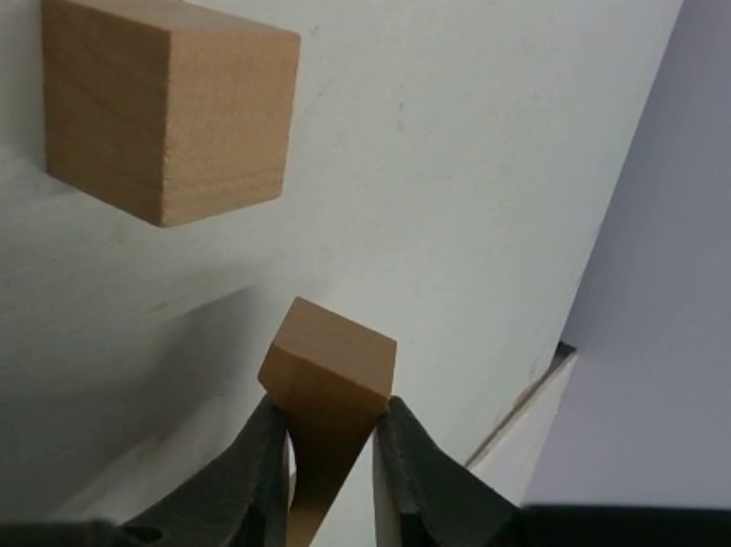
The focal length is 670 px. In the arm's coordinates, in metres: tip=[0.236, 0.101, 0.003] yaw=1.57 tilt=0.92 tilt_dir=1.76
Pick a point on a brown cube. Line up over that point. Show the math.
Brown cube: at (167, 94)
Spot straight below the gripper: (256, 347)
Offset right in the image ≈ -0.032 m
Offset up in the image ≈ 0.080 m
Image right, in the arm's axes = (cos(yaw), sin(yaw)) = (cos(1.57), sin(1.57)) = (0.001, 1.000)
Image up, in the arm's axes = (-sin(yaw), cos(yaw)) = (-1.000, 0.001)
Move = offset right * image right + offset up * image up = -0.032 * (0.001, 1.000) + 0.080 * (-1.000, 0.001) = (-0.080, -0.032) m
Target = tip + move = (0.236, 0.101) + (-0.080, -0.032) = (0.156, 0.069) m
Length of the move = sqrt((-0.080)^2 + (-0.032)^2) = 0.086 m
Lined up before moving (within 0.02 m)? 0.086 >= 0.02, so no
